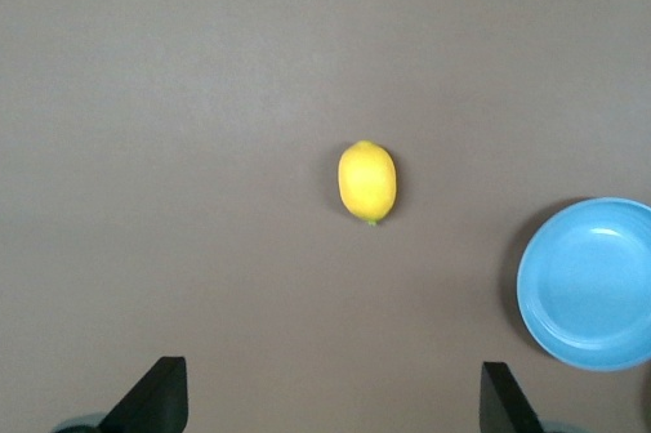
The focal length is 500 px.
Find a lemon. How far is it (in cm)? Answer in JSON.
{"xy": [368, 181], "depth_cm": 52.1}
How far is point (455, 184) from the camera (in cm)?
58.0
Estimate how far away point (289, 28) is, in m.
0.570
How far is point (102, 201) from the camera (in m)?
0.601
